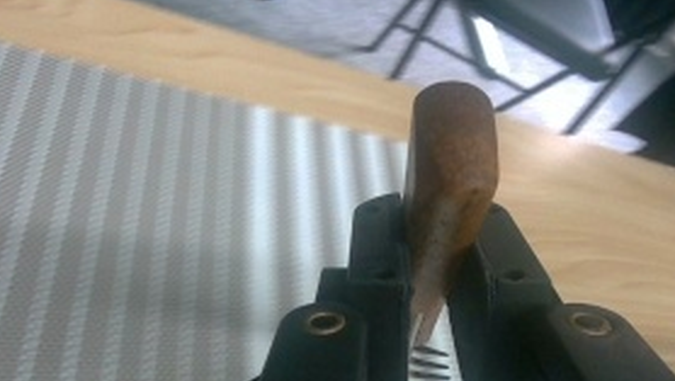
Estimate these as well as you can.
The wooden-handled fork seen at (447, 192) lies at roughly 8 centimeters from the camera.
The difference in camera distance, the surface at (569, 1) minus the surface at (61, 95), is 87 centimeters.
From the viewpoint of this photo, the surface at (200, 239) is 24 centimeters away.
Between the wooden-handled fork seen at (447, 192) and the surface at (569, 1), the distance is 123 centimeters.
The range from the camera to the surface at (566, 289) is 32 centimeters.
